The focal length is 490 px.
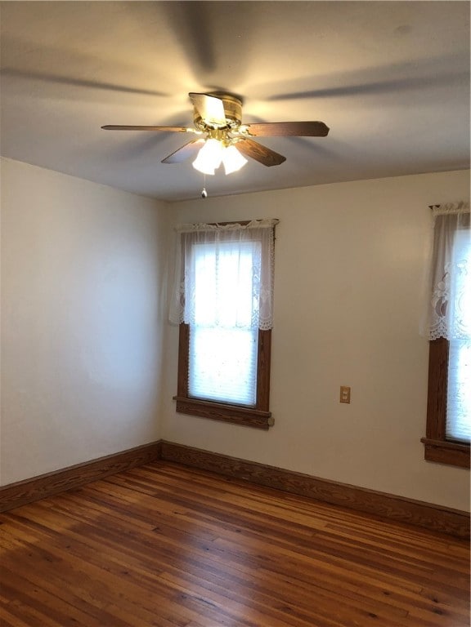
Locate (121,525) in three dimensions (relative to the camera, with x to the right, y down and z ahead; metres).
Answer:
(-0.75, 1.39, 3.22)

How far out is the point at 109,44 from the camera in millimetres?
1828

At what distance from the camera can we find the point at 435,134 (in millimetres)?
2633

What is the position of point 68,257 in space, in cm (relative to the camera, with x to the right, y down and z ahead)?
(-128, -43, 375)

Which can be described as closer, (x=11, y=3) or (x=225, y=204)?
(x=11, y=3)

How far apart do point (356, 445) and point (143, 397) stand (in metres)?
1.94

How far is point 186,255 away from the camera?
4438 mm

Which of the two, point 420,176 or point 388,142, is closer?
point 388,142

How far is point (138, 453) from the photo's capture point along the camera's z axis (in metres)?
4.40

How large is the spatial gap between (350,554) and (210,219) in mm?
2857

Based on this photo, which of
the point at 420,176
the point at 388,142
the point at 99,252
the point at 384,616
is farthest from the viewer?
the point at 99,252

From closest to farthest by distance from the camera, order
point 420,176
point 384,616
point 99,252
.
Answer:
point 384,616
point 420,176
point 99,252

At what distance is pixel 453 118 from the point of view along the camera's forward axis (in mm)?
2418

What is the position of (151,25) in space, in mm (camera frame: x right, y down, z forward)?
(-288, -990, 1689)

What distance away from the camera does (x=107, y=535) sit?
3.07m

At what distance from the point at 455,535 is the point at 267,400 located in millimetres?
1597

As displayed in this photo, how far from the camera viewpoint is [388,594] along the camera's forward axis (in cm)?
252

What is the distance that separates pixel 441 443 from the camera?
3.26m

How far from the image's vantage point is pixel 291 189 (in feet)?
12.9

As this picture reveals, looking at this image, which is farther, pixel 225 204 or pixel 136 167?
pixel 225 204

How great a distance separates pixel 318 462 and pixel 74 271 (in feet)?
7.86

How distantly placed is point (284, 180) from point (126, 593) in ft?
9.40

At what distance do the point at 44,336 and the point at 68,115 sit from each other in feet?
5.55
